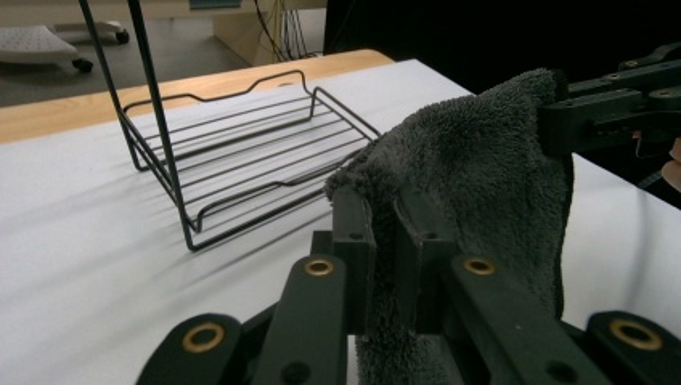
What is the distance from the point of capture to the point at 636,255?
0.35 metres

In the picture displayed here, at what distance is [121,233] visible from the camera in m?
0.26

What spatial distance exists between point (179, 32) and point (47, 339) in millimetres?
2082

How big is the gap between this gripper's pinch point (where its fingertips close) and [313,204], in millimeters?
208

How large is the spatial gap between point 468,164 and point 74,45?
1.98 metres

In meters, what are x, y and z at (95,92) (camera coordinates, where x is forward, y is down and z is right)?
(1.372, -0.397, -0.970)

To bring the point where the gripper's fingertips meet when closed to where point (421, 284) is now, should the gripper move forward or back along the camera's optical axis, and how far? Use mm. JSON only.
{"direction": "back", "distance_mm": 38}

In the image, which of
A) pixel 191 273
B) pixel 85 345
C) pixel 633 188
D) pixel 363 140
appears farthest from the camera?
pixel 633 188

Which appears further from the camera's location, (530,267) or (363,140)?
(363,140)

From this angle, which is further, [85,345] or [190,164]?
[190,164]

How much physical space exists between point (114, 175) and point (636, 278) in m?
0.48

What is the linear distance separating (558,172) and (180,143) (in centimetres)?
32.0

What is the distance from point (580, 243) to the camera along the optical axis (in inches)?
13.67

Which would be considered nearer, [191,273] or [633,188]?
[191,273]

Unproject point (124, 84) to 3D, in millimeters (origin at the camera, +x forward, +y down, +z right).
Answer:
(1439, -450, -896)

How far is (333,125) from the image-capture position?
0.42 m

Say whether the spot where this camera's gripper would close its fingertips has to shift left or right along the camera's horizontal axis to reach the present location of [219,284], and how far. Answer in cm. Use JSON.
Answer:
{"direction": "left", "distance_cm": 9.5}

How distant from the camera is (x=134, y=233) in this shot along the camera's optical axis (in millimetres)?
260

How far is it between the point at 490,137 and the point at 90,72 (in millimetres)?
1785

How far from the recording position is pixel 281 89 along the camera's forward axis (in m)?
0.46

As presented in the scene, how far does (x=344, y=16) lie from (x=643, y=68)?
150.7 centimetres

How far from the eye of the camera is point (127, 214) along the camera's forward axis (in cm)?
27.1

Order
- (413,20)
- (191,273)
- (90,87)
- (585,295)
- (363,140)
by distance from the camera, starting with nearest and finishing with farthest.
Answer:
(191,273), (585,295), (363,140), (413,20), (90,87)

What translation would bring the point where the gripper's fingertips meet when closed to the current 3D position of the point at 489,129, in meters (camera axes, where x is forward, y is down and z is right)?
(0.032, -0.033, 0.052)

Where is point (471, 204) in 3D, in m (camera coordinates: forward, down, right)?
(0.146, 0.005, 0.056)

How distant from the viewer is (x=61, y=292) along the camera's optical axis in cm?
21.8

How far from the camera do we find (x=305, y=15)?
1.89 meters
